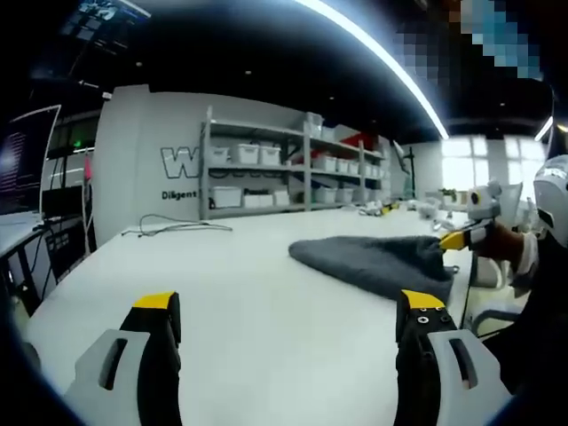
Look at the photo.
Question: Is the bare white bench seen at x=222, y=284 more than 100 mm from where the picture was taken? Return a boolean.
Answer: true

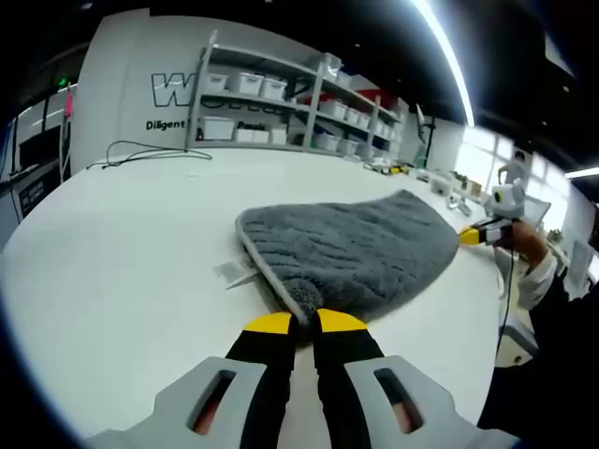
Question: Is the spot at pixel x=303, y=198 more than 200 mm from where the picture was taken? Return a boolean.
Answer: true

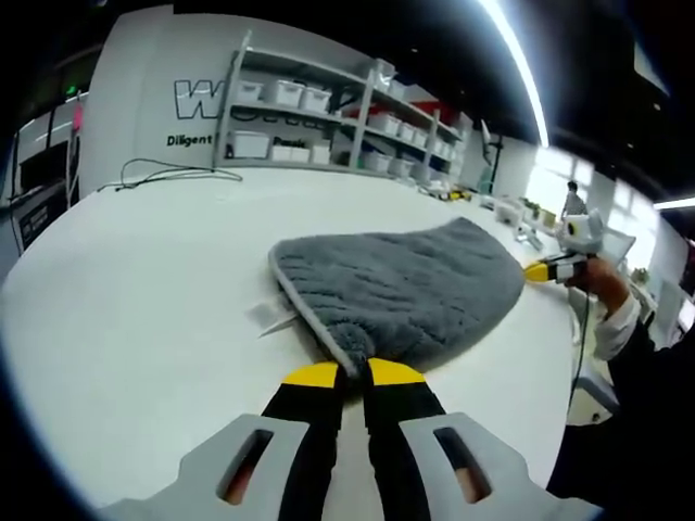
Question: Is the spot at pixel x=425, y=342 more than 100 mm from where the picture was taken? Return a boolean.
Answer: true

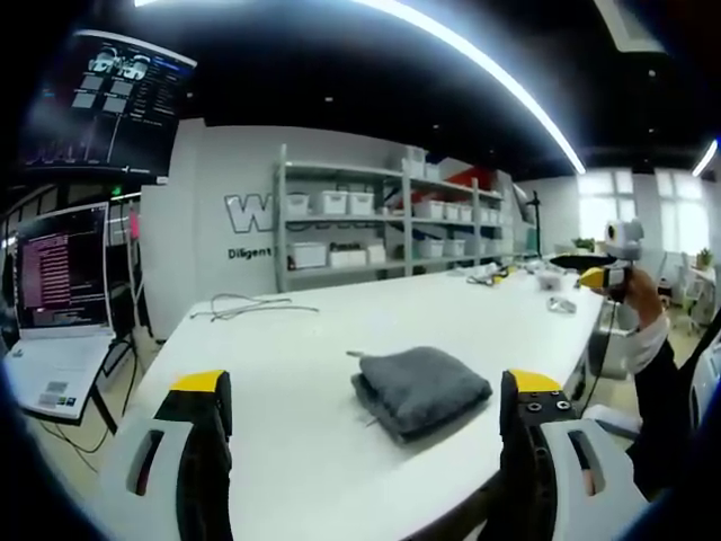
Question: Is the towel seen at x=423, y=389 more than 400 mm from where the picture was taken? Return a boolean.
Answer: false

